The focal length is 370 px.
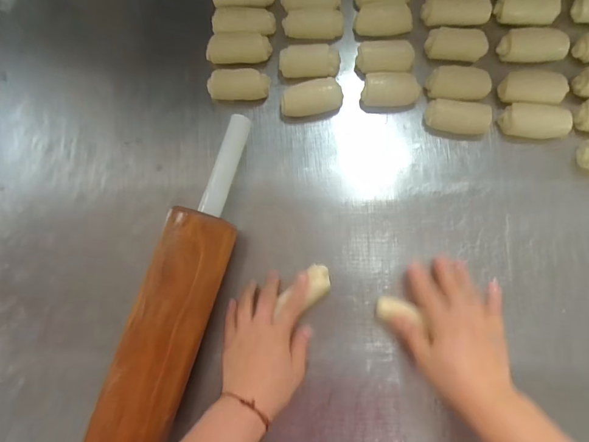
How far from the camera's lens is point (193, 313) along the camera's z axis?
0.384 metres

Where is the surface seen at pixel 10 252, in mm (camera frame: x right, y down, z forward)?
(-350, 39, 462)

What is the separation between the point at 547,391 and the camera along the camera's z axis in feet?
1.296

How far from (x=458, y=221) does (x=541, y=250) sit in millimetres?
98

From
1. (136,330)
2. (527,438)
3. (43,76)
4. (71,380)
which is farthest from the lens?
(43,76)

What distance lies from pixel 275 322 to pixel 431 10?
0.412m

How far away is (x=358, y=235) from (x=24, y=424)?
1.436 ft

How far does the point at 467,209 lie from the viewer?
1.451 feet

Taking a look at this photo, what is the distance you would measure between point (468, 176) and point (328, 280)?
209mm

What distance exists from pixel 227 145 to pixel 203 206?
74 mm

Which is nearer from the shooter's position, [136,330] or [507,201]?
[136,330]

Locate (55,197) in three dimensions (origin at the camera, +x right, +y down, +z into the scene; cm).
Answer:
(-30.0, -2.9, 46.9)

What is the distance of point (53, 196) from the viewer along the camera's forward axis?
0.470 m

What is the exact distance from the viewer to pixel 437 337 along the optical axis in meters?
0.376

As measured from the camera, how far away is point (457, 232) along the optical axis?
43.8cm

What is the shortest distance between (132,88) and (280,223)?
10.33 inches

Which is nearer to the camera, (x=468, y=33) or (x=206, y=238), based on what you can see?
(x=206, y=238)

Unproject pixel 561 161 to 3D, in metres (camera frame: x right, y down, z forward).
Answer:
(0.315, -0.070, 0.440)

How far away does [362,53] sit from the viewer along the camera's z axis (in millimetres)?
456

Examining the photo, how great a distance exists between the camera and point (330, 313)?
1.436 feet

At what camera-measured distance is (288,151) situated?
469mm

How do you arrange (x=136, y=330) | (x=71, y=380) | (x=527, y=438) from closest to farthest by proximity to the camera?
(x=527, y=438)
(x=136, y=330)
(x=71, y=380)

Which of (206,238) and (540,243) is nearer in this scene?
(206,238)
